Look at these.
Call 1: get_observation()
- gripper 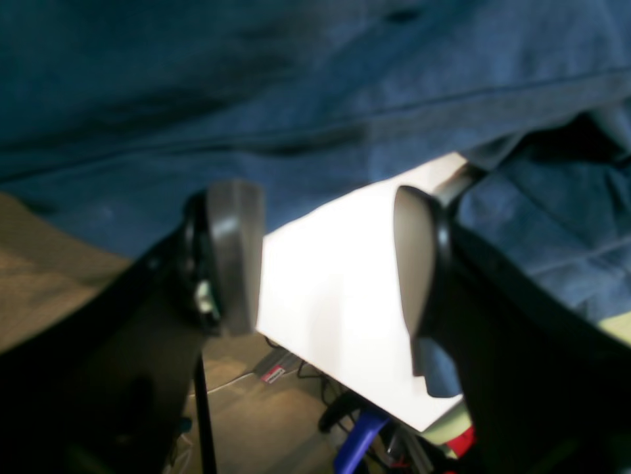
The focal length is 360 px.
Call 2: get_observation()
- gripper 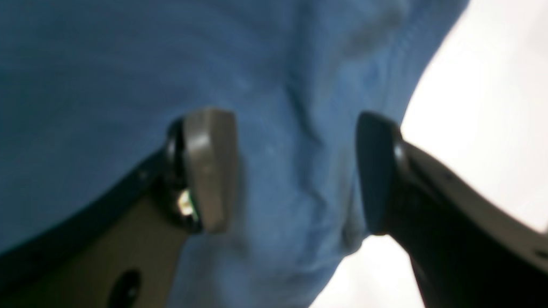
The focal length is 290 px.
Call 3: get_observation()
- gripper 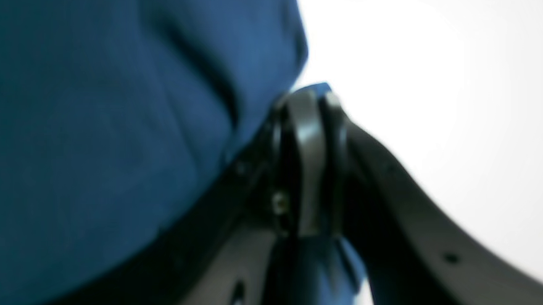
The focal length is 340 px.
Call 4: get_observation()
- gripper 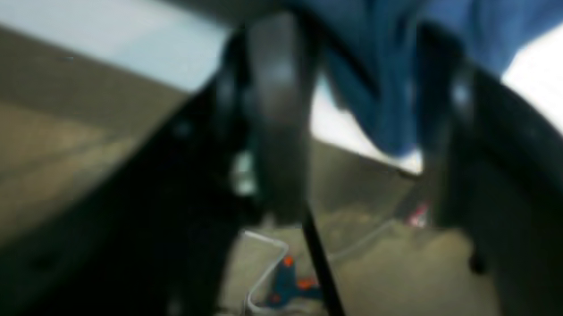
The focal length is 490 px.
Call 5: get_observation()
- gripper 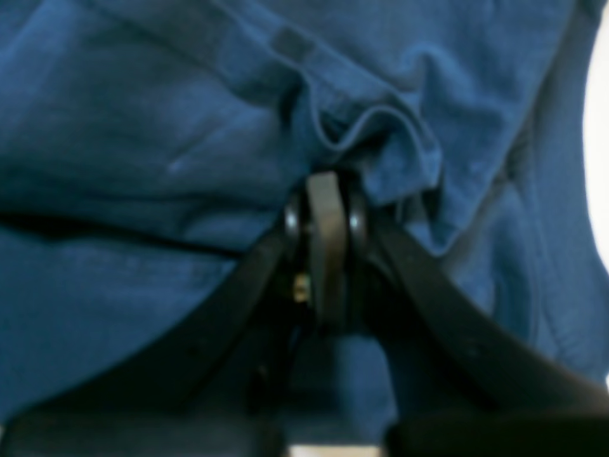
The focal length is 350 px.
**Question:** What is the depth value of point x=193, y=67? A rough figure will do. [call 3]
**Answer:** 17 centimetres

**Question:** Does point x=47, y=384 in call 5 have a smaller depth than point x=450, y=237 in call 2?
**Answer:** No

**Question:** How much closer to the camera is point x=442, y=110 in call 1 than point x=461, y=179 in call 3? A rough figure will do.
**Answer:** 11 centimetres

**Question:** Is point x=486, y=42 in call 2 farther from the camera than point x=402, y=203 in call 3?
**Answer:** Yes

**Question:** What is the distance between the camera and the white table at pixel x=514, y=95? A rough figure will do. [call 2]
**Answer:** 20 centimetres

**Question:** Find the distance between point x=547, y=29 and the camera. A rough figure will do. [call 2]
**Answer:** 19 centimetres

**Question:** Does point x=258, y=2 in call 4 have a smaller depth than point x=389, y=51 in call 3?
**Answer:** Yes

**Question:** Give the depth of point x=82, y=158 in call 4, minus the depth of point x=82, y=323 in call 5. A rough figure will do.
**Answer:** 79 centimetres

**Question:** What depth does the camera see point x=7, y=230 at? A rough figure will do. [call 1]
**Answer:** 72 centimetres

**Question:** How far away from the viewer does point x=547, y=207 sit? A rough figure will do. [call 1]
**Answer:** 15 centimetres

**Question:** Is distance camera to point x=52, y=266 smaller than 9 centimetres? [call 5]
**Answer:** No

